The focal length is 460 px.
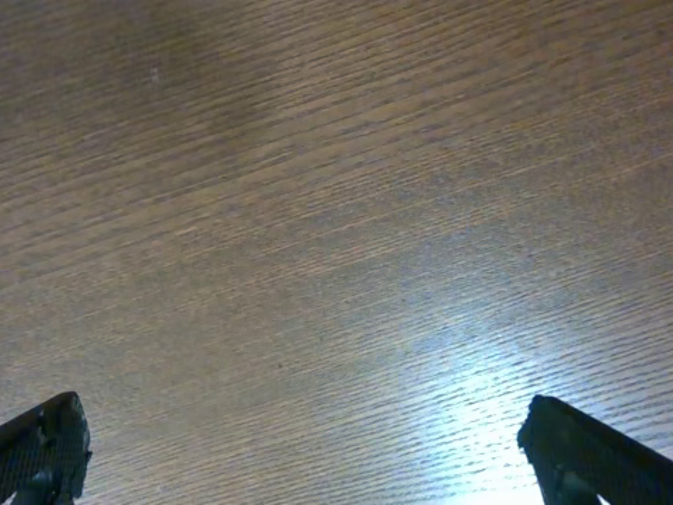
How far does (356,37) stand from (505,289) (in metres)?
0.119

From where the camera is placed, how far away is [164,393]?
193 millimetres

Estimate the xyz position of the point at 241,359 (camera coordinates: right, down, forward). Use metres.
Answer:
(-0.041, 0.046, 0.193)

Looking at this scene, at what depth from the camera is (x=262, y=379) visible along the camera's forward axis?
196 millimetres

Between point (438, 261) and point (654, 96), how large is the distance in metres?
0.106

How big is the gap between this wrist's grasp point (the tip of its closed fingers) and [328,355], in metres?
0.102

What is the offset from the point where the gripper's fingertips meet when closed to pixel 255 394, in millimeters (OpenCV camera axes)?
(-28, 28, 102)

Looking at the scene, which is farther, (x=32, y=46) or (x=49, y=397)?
(x=49, y=397)

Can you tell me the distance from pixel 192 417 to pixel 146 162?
111 mm

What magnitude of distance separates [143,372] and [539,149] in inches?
7.39

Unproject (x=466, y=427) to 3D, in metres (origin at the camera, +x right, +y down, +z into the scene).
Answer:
(0.058, 0.079, 0.210)

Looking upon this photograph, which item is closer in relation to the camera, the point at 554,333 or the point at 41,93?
the point at 41,93

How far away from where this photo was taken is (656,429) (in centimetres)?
21.9

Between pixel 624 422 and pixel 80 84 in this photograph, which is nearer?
pixel 80 84

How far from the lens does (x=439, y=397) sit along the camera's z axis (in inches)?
8.09

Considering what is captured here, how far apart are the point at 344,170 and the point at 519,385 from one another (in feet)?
0.404

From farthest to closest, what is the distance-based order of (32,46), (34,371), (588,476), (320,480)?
(320,480), (34,371), (32,46), (588,476)

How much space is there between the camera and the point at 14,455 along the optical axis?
6.9cm

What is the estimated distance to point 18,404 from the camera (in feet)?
0.616

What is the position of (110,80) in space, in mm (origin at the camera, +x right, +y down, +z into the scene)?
(-85, -65, 165)

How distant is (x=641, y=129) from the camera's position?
189 millimetres

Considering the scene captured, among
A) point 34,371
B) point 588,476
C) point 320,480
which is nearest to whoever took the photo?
point 588,476

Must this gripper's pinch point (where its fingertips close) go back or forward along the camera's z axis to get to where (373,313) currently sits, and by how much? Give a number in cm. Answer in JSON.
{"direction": "forward", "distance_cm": 10.0}

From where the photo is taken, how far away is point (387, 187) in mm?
184

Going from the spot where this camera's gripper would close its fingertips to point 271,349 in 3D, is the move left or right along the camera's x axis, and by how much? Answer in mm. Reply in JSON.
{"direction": "left", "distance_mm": 21}

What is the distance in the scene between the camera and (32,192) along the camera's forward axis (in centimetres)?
17.0

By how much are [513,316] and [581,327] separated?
0.031 metres
